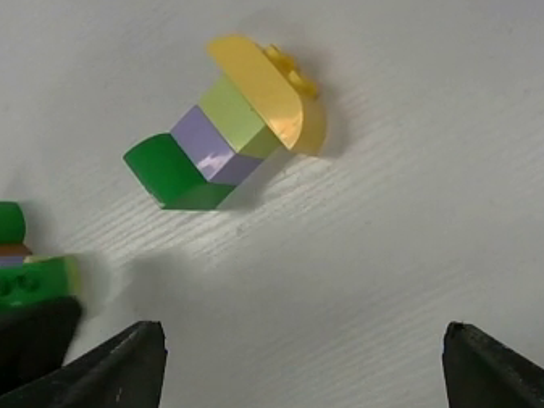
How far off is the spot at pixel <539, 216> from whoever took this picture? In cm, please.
Its depth is about 26.3 cm.
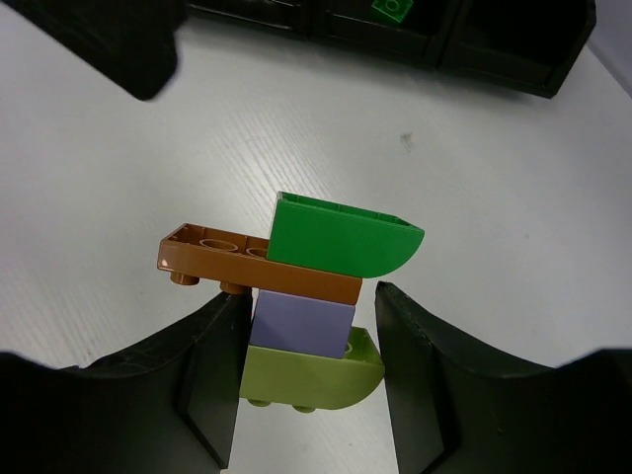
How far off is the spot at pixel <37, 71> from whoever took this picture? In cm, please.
Its depth is about 33.1 cm.
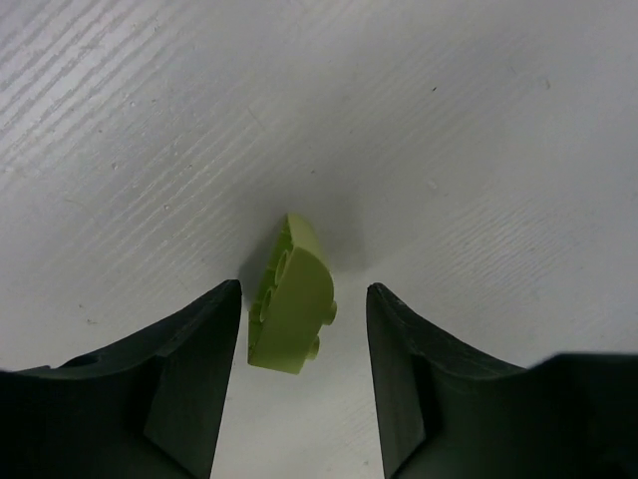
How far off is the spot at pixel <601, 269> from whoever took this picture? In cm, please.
Its depth is about 17.8 cm.
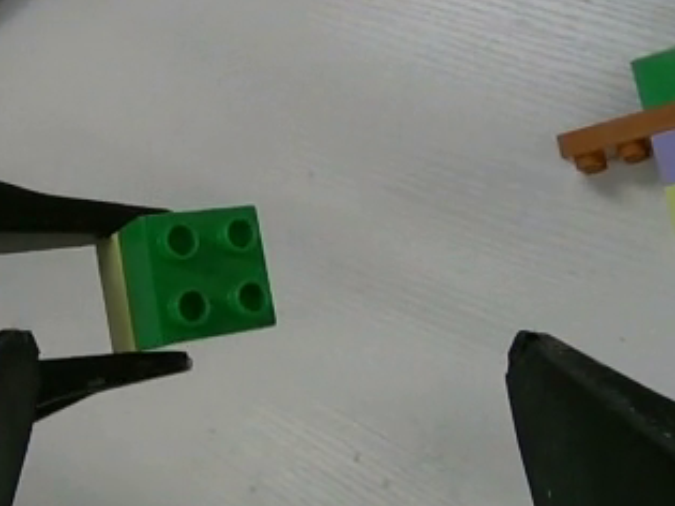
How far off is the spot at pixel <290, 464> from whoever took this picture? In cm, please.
Its depth is about 40.7 cm.
